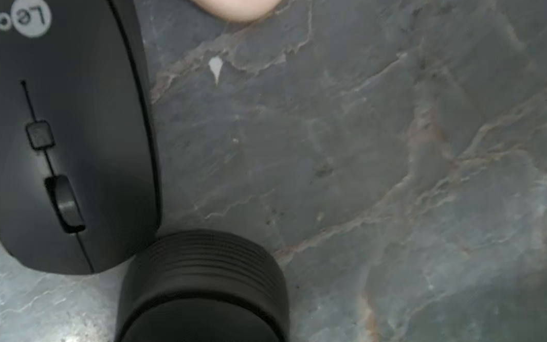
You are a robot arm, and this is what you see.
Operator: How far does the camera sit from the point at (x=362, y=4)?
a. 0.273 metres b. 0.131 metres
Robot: b
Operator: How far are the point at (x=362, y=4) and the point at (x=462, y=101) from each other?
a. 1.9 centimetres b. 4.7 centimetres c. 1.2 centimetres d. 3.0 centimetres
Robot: b
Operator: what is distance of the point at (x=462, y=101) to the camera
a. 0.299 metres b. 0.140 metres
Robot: b
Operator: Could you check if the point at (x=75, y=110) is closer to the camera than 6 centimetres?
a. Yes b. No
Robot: b
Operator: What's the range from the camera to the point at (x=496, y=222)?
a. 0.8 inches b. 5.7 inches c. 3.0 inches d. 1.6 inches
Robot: b
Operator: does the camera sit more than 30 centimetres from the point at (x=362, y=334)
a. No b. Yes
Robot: a
